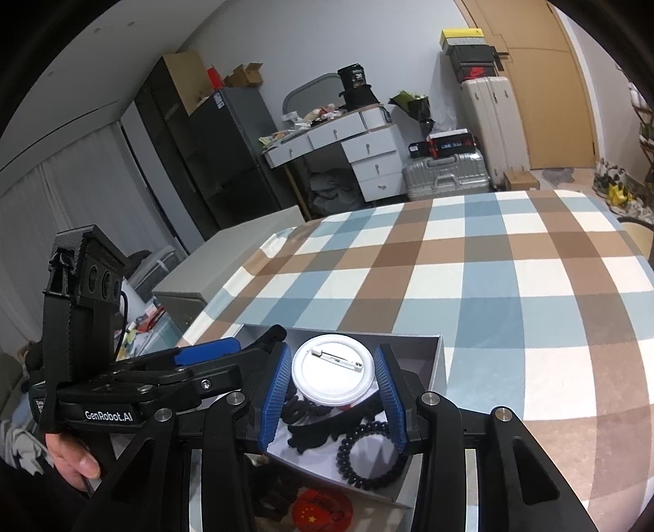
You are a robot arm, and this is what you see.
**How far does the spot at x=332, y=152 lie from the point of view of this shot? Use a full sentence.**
The camera sees the spot at x=332, y=152 at a depth of 194.8 centimeters.

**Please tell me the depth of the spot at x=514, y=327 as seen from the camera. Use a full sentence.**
Measured from the camera, the spot at x=514, y=327 is 18.0 centimeters away.

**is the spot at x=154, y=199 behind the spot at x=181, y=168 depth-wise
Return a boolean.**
True

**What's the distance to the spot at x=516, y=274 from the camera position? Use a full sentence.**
In camera coordinates, the spot at x=516, y=274 has a depth of 22.5 centimeters.

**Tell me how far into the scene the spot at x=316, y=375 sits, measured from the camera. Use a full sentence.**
Measured from the camera, the spot at x=316, y=375 is 12.1 centimeters away.

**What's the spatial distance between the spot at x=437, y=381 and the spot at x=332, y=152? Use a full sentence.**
The estimated distance from the spot at x=332, y=152 to the spot at x=437, y=381 is 216.9 centimeters.

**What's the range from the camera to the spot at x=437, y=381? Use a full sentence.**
The spot at x=437, y=381 has a depth from the camera of 12.4 centimeters.

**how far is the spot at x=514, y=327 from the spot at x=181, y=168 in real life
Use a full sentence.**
In the real scene, the spot at x=181, y=168 and the spot at x=514, y=327 are separated by 292.7 centimeters, point to point.

